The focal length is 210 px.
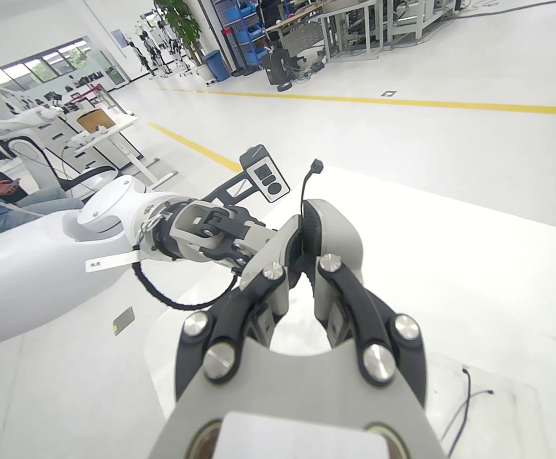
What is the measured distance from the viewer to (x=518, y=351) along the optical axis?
9.37 inches

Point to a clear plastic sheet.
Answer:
(513,417)

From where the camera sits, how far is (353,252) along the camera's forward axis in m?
0.10

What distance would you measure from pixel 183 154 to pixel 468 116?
3.16 metres

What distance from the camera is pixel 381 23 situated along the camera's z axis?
8.676 feet

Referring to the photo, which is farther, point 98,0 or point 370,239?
point 98,0

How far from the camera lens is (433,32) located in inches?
101.22

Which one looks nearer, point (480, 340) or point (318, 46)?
point (480, 340)

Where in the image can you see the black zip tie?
(317, 166)

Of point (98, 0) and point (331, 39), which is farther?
point (98, 0)

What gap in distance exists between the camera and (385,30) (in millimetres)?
2764

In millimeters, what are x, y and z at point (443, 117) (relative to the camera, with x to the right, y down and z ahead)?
(1378, -930, 1514)

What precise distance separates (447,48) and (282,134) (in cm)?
232.6

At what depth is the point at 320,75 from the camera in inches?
121.52

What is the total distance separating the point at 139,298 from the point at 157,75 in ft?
22.35

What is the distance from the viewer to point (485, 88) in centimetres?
152.5

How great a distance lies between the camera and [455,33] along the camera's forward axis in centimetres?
232.3

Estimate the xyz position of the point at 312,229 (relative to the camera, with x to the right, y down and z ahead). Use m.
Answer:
(0.019, -0.001, 0.114)

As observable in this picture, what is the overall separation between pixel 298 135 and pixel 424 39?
2.52 metres
